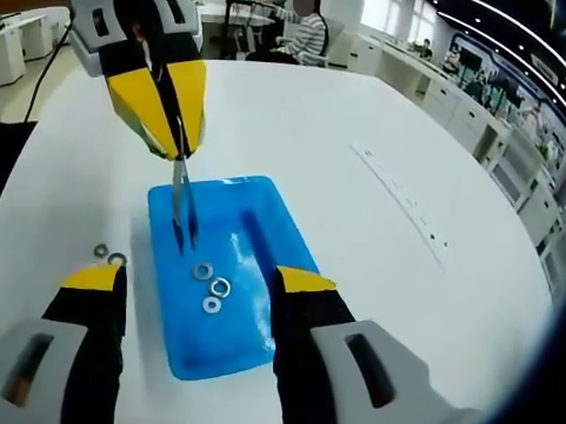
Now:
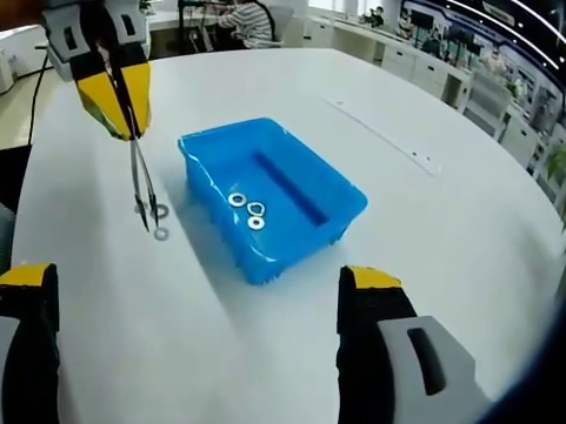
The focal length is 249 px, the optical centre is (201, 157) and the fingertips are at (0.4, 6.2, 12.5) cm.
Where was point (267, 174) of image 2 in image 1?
[250, 243]
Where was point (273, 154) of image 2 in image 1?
[264, 219]
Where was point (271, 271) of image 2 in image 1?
[207, 371]
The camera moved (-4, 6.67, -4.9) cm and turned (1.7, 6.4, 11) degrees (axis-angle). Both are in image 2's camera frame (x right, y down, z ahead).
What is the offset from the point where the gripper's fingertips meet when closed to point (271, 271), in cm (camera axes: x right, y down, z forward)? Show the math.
In image 1: (207, 371)
Lens distortion: too large to triangulate
Depth: about 16.0 cm
Right of the camera: about 5.0 cm
Down from the camera: about 8.2 cm
From the fingertips = (right, down, depth) - fingertips = (5.0, 8.2, 16.0) - (0.4, 6.2, 12.5) = (4.6, 2.0, 3.5) cm
Is that point where the fingertips would close? no
